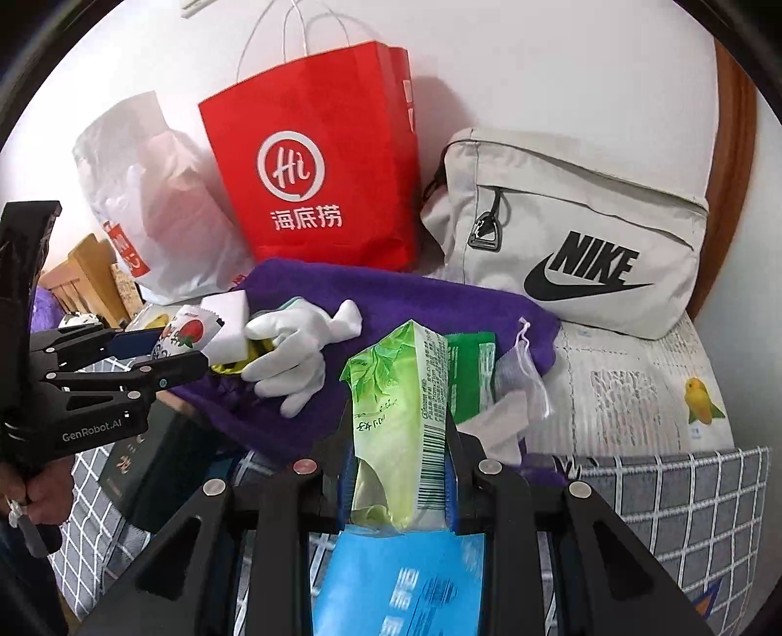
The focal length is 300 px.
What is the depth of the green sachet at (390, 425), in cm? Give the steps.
Real size ≈ 3.0 cm
Edges: (353, 425), (444, 425)
Size in pixels = 444 - 353 = 91 px
Depth = focal length * real size / size in pixels = 300 * 3.0 / 91 = 9.9 cm
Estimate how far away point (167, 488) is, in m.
0.16
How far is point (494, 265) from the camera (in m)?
0.28
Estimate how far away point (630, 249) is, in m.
0.22
